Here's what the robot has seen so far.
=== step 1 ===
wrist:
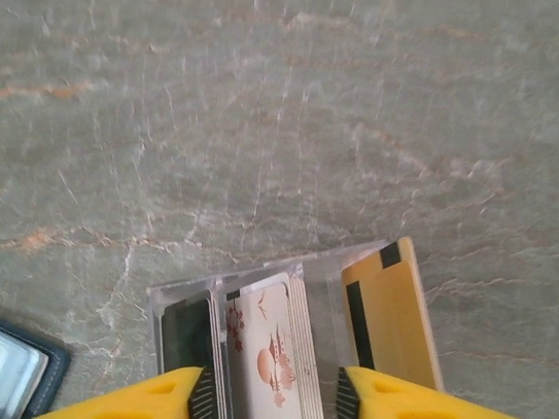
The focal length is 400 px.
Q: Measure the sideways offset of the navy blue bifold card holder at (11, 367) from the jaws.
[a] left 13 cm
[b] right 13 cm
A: [a]
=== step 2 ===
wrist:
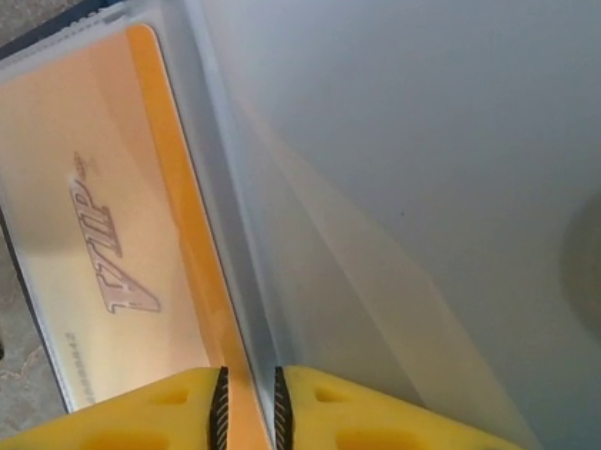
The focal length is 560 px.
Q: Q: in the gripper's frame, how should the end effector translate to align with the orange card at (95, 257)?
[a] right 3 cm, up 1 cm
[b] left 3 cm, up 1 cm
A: [b]
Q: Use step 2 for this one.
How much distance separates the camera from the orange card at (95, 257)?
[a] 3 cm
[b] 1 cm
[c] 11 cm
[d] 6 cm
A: [c]
